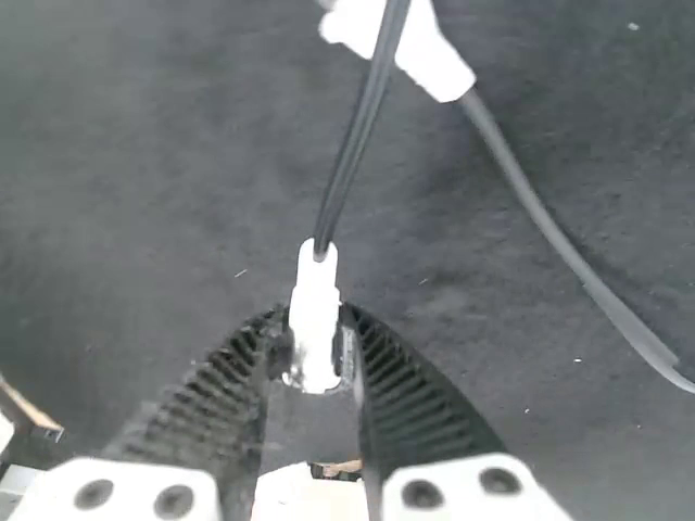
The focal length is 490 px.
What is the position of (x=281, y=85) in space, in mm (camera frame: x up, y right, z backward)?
(49, -18, -146)

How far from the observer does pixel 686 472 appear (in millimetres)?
252

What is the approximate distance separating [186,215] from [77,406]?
0.141m

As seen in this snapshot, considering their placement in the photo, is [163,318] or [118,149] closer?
[118,149]

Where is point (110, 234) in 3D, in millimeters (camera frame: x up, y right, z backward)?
(7, -85, -183)

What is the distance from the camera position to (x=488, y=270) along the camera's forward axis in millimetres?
182

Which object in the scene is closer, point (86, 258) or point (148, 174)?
point (148, 174)

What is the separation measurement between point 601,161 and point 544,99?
2.9cm

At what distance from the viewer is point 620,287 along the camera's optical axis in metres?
0.183

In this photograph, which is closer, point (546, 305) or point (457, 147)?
point (457, 147)

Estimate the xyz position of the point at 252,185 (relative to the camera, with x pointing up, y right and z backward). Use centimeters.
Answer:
(2.3, -3.0, -16.6)

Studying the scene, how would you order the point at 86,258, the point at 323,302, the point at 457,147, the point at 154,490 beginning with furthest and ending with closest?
1. the point at 86,258
2. the point at 457,147
3. the point at 323,302
4. the point at 154,490

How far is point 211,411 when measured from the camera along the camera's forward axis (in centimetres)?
9.1

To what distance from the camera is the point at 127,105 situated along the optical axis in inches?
6.00

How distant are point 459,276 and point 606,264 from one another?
51 mm

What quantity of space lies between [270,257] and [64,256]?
80mm

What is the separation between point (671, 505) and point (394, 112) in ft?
0.909

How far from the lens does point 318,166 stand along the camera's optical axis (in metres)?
0.161

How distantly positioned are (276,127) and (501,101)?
68 millimetres

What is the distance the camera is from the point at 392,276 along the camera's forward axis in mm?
187

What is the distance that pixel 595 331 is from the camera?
19.8 cm

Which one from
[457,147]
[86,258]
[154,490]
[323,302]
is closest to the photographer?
[154,490]

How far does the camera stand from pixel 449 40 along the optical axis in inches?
5.33
